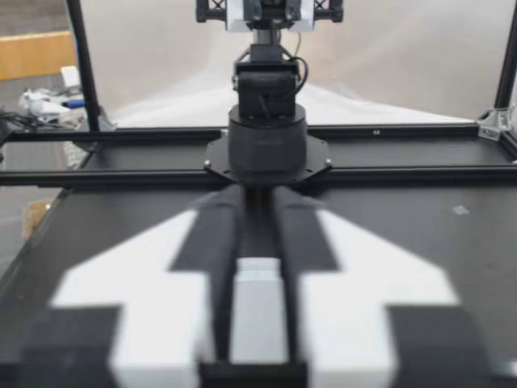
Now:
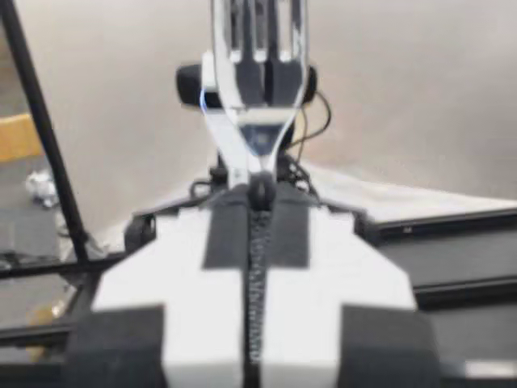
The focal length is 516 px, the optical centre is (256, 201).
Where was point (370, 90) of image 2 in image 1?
[359, 12]
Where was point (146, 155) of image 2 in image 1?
[158, 45]
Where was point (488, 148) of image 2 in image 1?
[453, 71]
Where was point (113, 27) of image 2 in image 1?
out of view
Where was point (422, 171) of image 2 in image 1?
[395, 90]
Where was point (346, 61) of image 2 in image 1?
out of view
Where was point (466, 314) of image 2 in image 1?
[413, 190]
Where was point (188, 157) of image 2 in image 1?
[194, 52]
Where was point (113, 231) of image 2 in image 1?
[122, 111]
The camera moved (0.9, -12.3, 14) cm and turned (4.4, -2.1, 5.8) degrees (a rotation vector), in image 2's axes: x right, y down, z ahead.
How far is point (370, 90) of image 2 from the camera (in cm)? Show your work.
Match in image 1: (359, 12)
Lens distortion: small
With the camera's turn undone = (359, 12) rotated by (-4.4, 2.1, -5.8) degrees = (359, 44)
Disparity in y = 44 - 90 = -46 px
Pixels from centre = 44 - 201 = -157 px
Depth = (focal length × move down - pixels from centre × move ahead) / disparity = (516 × (-12.3) - (-157) × 14) / (-46) = (-6346.8 - (-2198)) / (-46) = -4148.8 / (-46) = 90.2 cm
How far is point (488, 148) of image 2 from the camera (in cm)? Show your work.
Match in image 1: (453, 71)
Lens distortion: small
With the camera's turn undone = (453, 71) rotated by (-4.4, 2.1, -5.8) degrees = (459, 91)
Disparity in y = 91 - 148 = -57 px
Pixels from centre = 91 - 201 = -110 px
Depth = (focal length × move down - pixels from centre × move ahead) / disparity = (516 × (-12.3) - (-110) × 14) / (-57) = (-6346.8 - (-1540)) / (-57) = -4806.8 / (-57) = 84.3 cm
